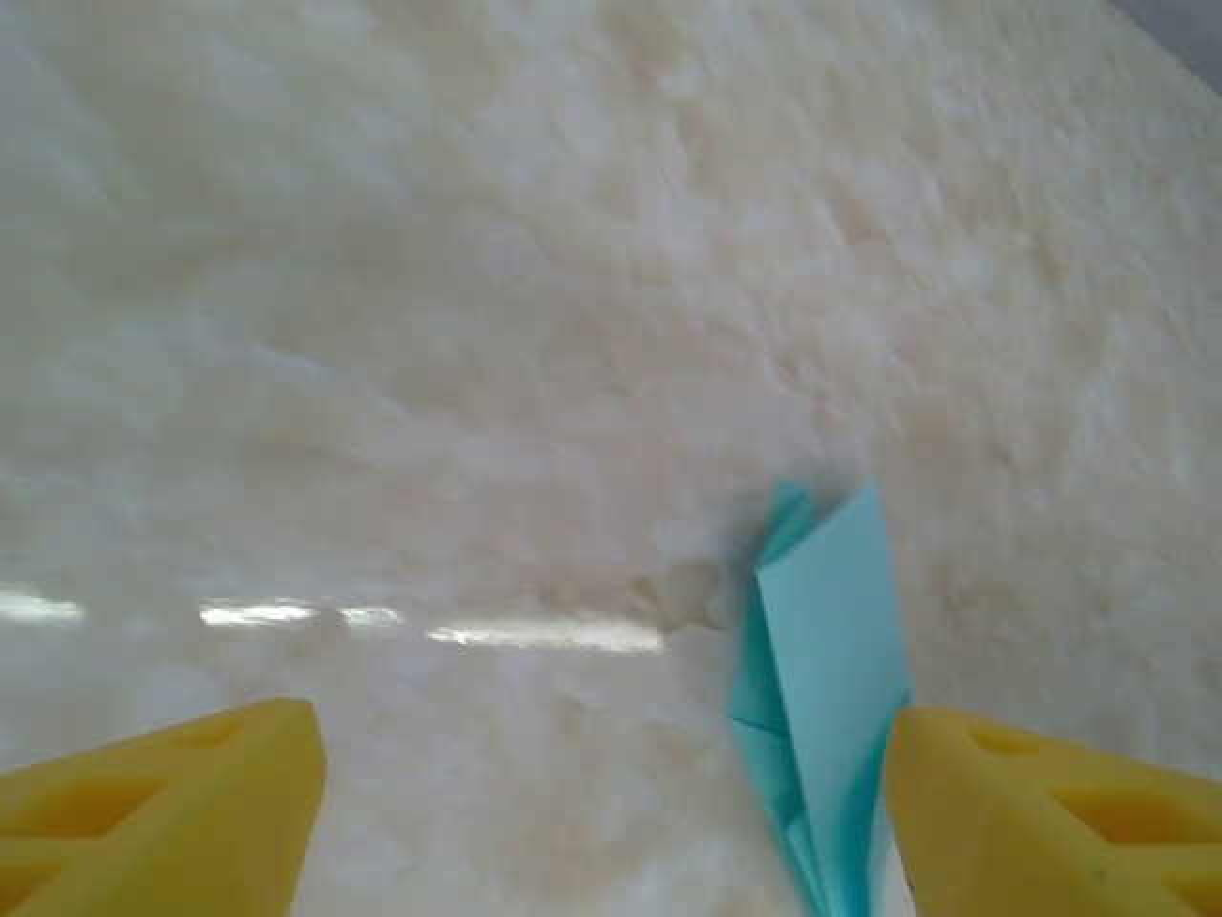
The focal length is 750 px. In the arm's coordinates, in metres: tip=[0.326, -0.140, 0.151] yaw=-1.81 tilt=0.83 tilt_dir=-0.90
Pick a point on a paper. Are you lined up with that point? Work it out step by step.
Paper: at (821, 682)
Where the gripper would land, going straight down: (326, 654)
Gap right in the picture ≈ 0.168 m
Gap up in the picture ≈ -0.015 m
Picture right, in the arm's axes = (cos(yaw), sin(yaw)) = (cos(-1.81), sin(-1.81)) = (-0.237, -0.972)
Picture up, in the arm's axes = (-sin(yaw), cos(yaw)) = (0.972, -0.237)
Move = gap right × picture right + gap up × picture up = 0.168 × (-0.237, -0.972) + (-0.015) × (0.972, -0.237) = (-0.054, -0.160) m
New position = tip + move = (0.326, -0.140) + (-0.054, -0.160) = (0.272, -0.300) m
Length of the move = √((-0.054)² + (-0.160)²) = 0.169 m
Lined up (within 0.02 m)? 0.169 ≥ 0.02, so no
